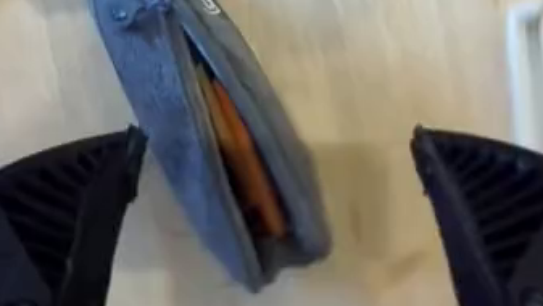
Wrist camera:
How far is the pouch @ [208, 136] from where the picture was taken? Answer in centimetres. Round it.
Depth: 34 centimetres.
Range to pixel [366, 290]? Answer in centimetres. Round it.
Close to 43 centimetres.
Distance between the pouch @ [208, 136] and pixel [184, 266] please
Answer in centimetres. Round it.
Looks like 12 centimetres.
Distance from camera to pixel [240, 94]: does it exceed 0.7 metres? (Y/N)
N
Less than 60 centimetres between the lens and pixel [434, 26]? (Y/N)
Y
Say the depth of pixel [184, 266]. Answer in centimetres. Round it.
Approximately 41 centimetres.
